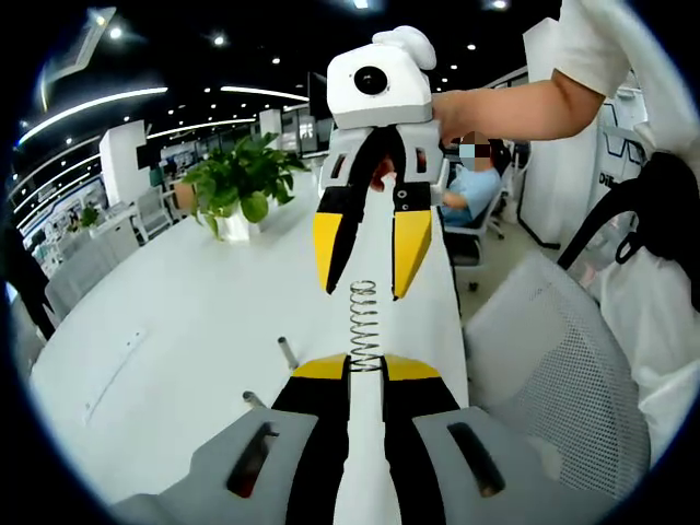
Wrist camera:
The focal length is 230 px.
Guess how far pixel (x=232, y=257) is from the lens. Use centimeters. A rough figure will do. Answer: Depth: 56 centimeters.
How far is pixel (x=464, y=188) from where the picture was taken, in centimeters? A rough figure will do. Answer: Roughly 92 centimeters.
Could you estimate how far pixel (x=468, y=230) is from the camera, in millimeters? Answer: Somewhere near 991 millimeters.
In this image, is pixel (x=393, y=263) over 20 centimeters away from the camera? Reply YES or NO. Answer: NO.
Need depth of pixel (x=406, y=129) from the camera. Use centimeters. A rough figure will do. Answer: 15 centimeters, roughly.
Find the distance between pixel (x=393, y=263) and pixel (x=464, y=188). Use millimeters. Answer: The distance is about 964 millimeters.
